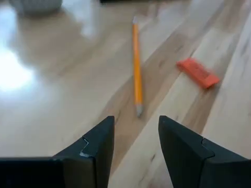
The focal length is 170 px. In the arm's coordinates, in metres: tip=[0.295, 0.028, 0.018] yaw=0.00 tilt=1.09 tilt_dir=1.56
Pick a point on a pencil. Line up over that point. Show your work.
Pencil: pixel (136, 62)
Spot straight below the gripper: (135, 150)
Gap right in the image ~ 0.005 m
Gap up in the image ~ 0.107 m
Image right, in the arm's axes = (cos(yaw), sin(yaw)) = (cos(0.00), sin(0.00)) = (1.000, 0.000)
Image up, in the arm's axes = (-sin(yaw), cos(yaw)) = (0.000, 1.000)
Move = gap right * image right + gap up * image up = 0.005 * (1.000, 0.000) + 0.107 * (0.000, 1.000) = (0.005, 0.107) m
New position = tip + move = (0.295, 0.028) + (0.005, 0.107) = (0.300, 0.135) m
Length of the move = sqrt(0.005**2 + 0.107**2) = 0.107 m
Lined up before moving (within 0.02 m)? 0.107 >= 0.02, so no
